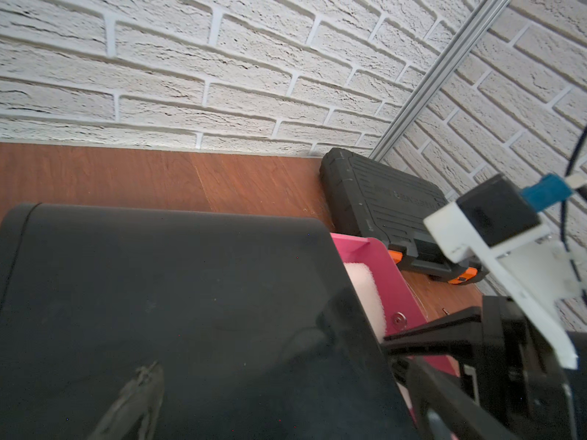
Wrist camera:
> What is the depth separation between the point at (13, 422) and the point at (137, 303), the farther of the two?
about 3.6 cm
> What is the depth separation between the point at (296, 344) and the point at (475, 99), the farther of the two?
about 50.2 cm
> What is the depth separation between the point at (499, 240) and the point at (341, 141), the farther of the two?
about 56.4 cm
> Let me know the depth of the point at (520, 367).
about 13.6 cm
> Taking depth into account, what's the distance between the point at (499, 240) and the point at (13, 422)?
about 22.9 cm
